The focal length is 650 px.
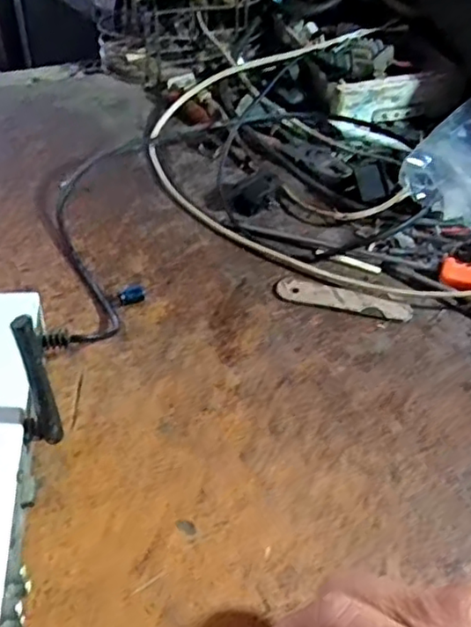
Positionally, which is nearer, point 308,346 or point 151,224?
point 308,346

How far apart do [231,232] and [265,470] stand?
0.617 feet

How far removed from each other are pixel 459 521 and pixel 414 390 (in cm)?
8.4

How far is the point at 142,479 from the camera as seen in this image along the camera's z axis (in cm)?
32.8

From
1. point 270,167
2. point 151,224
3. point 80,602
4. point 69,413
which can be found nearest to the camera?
point 80,602

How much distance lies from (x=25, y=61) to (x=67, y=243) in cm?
87.4

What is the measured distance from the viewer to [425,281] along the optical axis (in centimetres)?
44.1

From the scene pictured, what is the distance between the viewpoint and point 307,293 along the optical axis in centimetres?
43.2

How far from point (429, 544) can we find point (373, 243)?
0.751 ft

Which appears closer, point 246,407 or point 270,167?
point 246,407

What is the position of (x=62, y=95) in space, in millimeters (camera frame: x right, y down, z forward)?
(-159, -200, 602)

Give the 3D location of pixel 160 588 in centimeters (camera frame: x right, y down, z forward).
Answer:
(-3.4, 12.5, 29.1)

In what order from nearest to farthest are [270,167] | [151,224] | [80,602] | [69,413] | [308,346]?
[80,602] → [69,413] → [308,346] → [151,224] → [270,167]

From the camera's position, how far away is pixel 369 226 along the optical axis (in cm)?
48.6

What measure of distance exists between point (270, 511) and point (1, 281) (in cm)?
22.6

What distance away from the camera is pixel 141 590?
291mm

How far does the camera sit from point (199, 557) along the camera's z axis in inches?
11.91

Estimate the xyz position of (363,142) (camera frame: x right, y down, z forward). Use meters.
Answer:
(0.108, -0.144, 0.549)

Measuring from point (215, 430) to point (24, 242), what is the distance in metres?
0.197

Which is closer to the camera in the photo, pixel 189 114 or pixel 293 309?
pixel 293 309

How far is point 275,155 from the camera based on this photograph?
0.512m

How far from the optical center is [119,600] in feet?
0.942

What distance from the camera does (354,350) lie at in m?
0.402
